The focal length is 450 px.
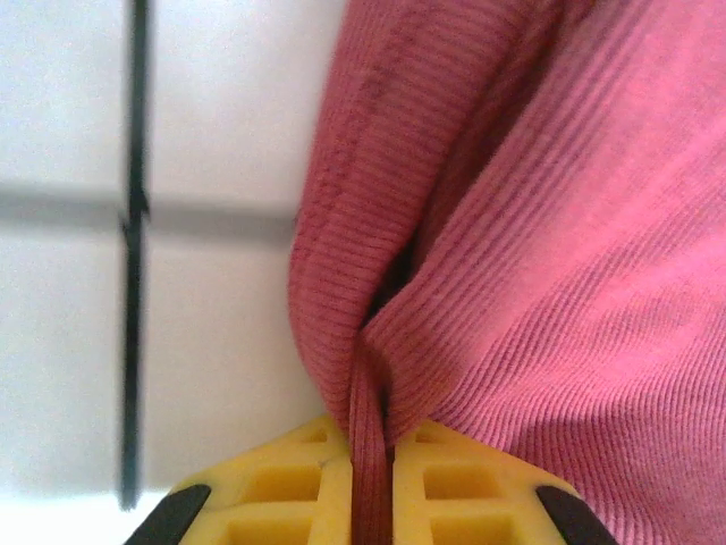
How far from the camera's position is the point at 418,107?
74mm

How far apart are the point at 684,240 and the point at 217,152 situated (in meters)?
0.096

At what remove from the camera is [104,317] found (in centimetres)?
8.4

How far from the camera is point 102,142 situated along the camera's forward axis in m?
0.079

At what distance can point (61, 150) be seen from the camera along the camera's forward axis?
0.257 feet

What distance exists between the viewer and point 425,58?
72 mm

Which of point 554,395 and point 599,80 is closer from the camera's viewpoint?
point 599,80

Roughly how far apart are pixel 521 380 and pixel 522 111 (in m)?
0.053

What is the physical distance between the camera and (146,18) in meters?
0.078

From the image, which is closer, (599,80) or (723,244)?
(599,80)

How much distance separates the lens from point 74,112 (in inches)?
3.06

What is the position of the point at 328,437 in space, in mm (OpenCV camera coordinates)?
(-6, 29, 81)

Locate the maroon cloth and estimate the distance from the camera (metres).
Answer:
(511,228), 0.072 metres

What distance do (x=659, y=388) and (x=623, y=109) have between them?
0.225ft

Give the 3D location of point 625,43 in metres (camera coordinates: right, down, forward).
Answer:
(0.041, -0.035, 0.068)

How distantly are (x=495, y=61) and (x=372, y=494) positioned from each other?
0.237 ft

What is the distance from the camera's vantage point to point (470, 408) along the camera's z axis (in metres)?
0.090
